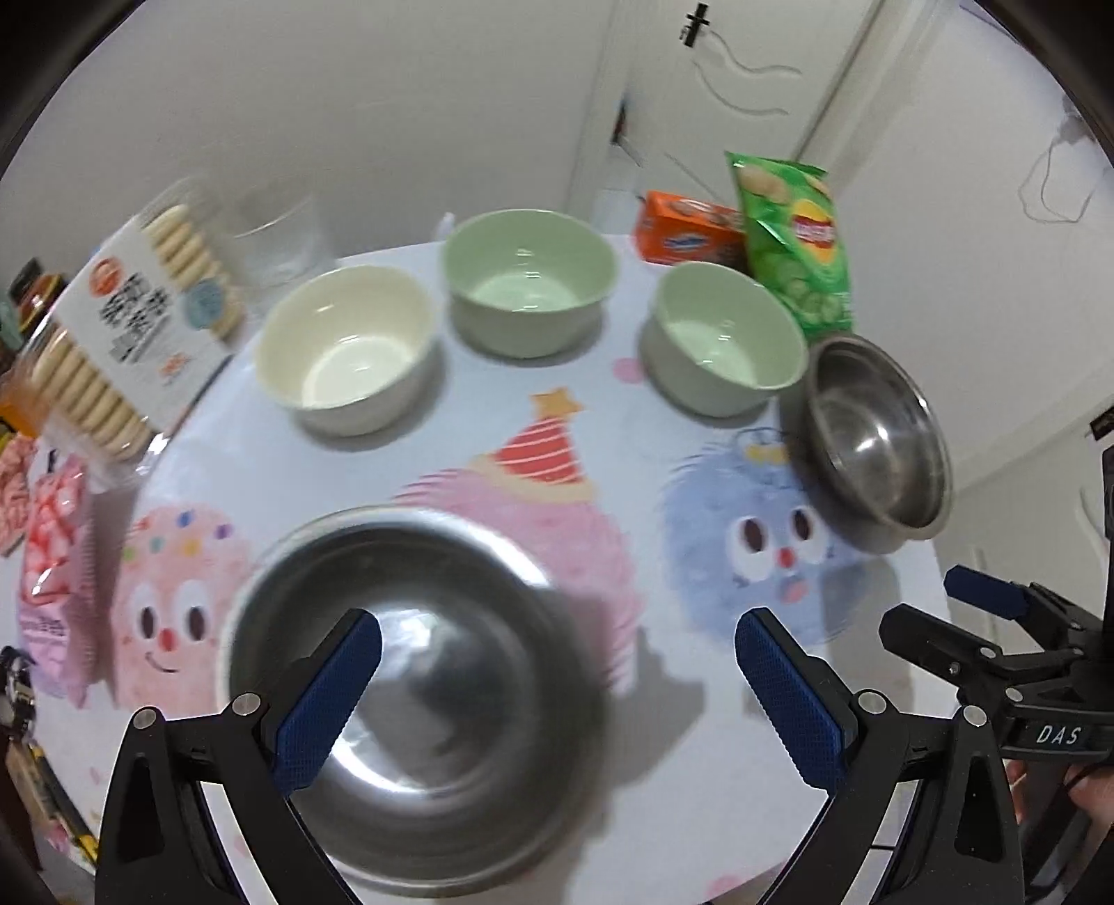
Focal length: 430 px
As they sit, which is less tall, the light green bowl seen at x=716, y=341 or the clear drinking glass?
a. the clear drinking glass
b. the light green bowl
b.
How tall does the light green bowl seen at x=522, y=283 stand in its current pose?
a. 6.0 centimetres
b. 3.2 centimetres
a.
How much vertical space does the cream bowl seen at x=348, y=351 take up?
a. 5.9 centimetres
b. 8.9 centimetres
a.
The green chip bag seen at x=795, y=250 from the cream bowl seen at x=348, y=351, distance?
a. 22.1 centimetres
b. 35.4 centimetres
b.
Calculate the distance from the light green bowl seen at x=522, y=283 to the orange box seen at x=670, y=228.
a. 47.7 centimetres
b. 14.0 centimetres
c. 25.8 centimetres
b.
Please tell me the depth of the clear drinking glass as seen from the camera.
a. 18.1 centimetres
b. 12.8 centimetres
a.
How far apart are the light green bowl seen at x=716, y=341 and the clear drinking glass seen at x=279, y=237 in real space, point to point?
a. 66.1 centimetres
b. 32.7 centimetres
b.
